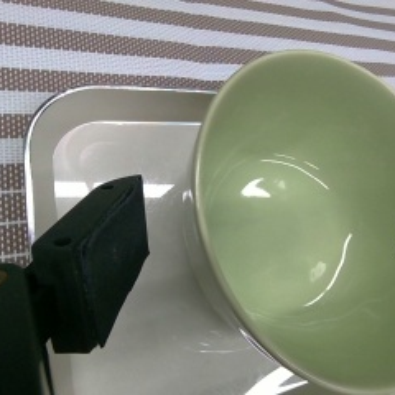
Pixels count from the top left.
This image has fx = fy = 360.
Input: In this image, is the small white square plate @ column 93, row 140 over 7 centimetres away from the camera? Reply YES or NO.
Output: YES.
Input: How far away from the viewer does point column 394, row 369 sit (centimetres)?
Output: 10.7 centimetres, roughly.
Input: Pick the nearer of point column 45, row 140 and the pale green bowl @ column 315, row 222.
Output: Point column 45, row 140 is nearer.
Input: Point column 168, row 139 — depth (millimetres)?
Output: Its depth is about 177 millimetres.
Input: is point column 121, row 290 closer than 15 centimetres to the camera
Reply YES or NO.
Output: YES.
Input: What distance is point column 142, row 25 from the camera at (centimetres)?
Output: Estimated at 19.6 centimetres.
